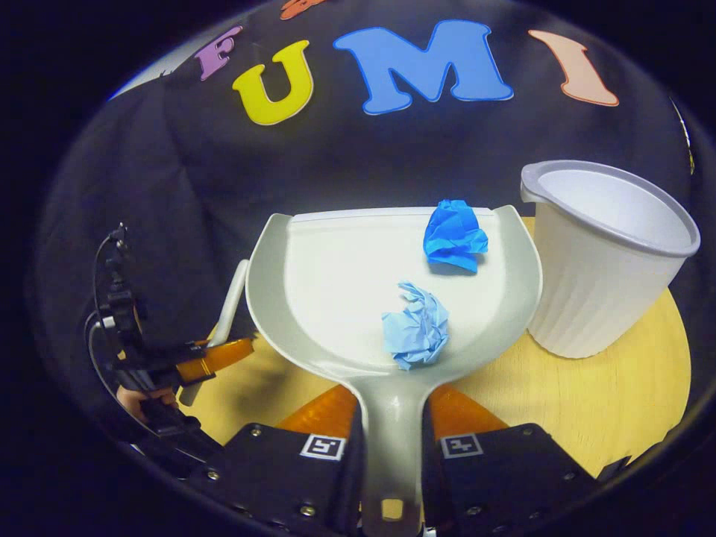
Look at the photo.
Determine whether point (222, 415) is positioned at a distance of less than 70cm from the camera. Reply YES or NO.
YES
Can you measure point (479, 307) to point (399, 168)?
52.7cm
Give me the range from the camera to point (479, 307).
14.8cm
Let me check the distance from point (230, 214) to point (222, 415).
78.1cm
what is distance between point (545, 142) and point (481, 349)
61.6cm
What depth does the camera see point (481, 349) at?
12.4cm
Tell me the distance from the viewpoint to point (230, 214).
83.1cm
